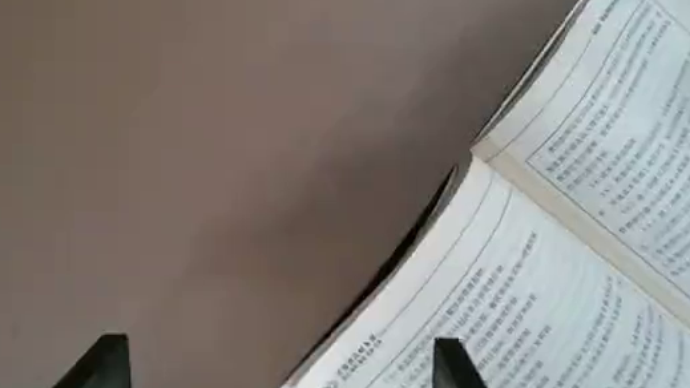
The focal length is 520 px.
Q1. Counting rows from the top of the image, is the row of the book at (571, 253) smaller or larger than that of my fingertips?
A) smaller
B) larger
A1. A) smaller

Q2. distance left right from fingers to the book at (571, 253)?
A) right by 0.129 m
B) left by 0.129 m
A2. A) right by 0.129 m

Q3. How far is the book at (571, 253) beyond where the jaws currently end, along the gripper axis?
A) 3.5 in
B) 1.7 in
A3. A) 3.5 in

